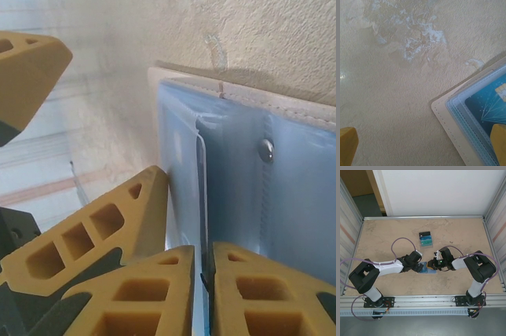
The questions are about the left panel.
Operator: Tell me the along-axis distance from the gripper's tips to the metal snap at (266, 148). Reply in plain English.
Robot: Around 0.4 inches to go.
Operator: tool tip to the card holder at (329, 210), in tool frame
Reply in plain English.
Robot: About 1.2 inches right, 1.0 inches up and 0.4 inches back.
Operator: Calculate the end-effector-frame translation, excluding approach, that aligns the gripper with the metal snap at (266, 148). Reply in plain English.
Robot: Jog 0.7 inches right and 1.3 inches up.
